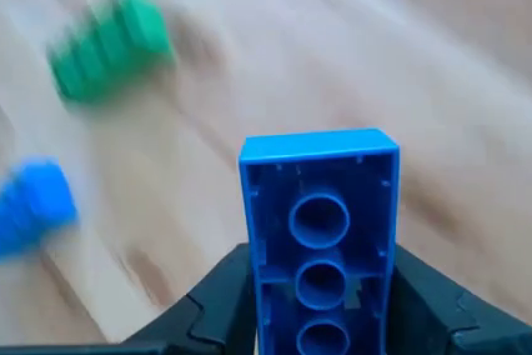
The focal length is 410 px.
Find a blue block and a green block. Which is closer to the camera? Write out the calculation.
Blue block: pixel (320, 176), depth ≈ 8.2 cm
Green block: pixel (118, 44), depth ≈ 19.4 cm
Comparison: 8.2 < 19.4
Closer to the camera: blue block
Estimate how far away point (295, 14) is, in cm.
17.4
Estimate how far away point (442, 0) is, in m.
0.148
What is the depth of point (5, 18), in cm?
27.0
